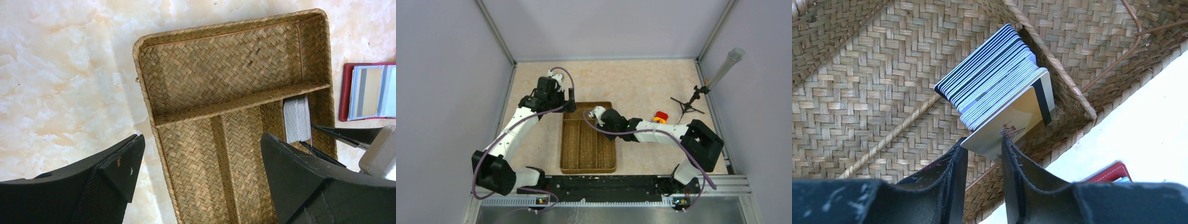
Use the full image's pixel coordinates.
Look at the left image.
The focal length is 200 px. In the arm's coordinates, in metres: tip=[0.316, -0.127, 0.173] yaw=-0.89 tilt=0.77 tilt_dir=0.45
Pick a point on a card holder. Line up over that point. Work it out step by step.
Card holder: at (369, 91)
Going straight down, the gripper lands at: (183, 118)
Error right in the picture ~ 0.341 m
Error up in the picture ~ 0.030 m
Picture right, in the arm's axes = (cos(yaw), sin(yaw)) = (cos(-0.89), sin(-0.89)) = (0.629, -0.777)
Picture up, in the arm's axes = (-sin(yaw), cos(yaw)) = (0.777, 0.629)
Move = error right * picture right + error up * picture up = 0.341 * (0.629, -0.777) + 0.030 * (0.777, 0.629) = (0.238, -0.246) m
Target = tip + move = (0.316, -0.127) + (0.238, -0.246) = (0.554, -0.373) m
Length of the move = sqrt(0.238**2 + (-0.246)**2) = 0.342 m
Already lined up (within 0.02 m)? 0.342 >= 0.02, so no
